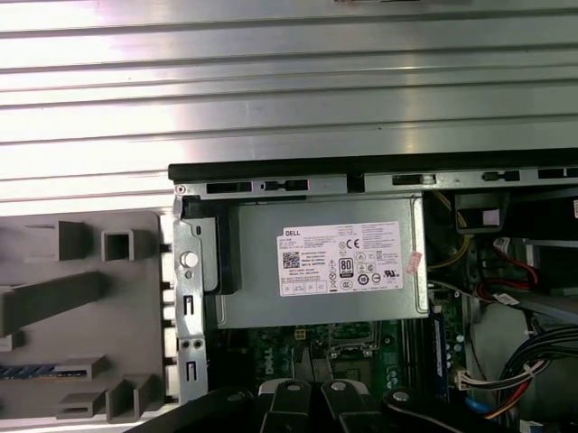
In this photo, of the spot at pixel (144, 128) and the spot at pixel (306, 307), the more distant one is the spot at pixel (144, 128).
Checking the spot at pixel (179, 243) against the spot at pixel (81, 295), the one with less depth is the spot at pixel (179, 243).
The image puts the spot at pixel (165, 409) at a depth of 0.364 m.
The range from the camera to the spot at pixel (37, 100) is 0.382 m.
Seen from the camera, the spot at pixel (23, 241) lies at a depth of 0.372 m.
